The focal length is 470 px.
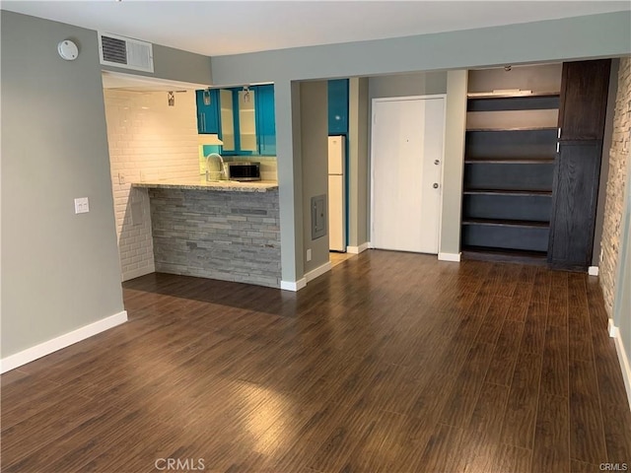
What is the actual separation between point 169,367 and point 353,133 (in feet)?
13.4

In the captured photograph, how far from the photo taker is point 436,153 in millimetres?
6176

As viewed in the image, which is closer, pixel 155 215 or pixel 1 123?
pixel 1 123

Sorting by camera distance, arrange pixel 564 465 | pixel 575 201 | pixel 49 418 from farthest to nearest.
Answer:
pixel 575 201
pixel 49 418
pixel 564 465

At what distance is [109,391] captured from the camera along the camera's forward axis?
9.68 ft

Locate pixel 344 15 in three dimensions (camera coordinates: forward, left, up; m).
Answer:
(3.26, -0.20, 1.53)

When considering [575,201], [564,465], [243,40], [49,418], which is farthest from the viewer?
[575,201]

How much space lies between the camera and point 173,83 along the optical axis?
4.52 m

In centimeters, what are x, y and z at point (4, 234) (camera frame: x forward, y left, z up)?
(313, 207, 2)

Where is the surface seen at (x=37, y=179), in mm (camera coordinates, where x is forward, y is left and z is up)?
(3314, 1955, 399)

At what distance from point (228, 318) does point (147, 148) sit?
2503mm

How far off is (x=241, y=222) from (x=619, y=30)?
368cm

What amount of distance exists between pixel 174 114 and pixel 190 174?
0.78 meters

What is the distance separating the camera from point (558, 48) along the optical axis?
3.43 meters

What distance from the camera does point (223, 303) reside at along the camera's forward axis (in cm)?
457

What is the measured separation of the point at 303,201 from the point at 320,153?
650 mm

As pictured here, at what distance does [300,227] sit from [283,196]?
376 mm

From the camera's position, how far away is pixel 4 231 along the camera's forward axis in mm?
3133

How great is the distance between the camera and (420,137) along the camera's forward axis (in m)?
6.23

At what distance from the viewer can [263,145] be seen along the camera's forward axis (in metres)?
5.68

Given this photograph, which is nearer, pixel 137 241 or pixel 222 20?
pixel 222 20

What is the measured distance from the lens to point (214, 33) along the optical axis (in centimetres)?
380

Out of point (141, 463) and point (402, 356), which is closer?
point (141, 463)
